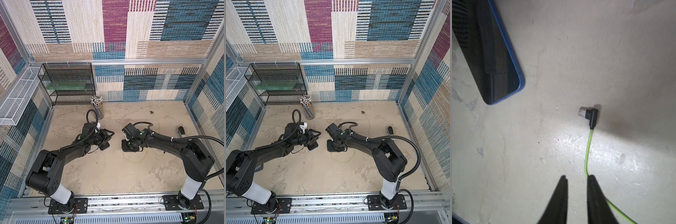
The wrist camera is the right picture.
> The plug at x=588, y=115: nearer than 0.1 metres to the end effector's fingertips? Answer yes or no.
yes
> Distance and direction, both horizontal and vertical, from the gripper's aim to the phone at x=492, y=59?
0.108 metres to the left; 0.072 metres up
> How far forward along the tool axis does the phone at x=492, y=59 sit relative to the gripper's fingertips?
roughly 0.108 metres
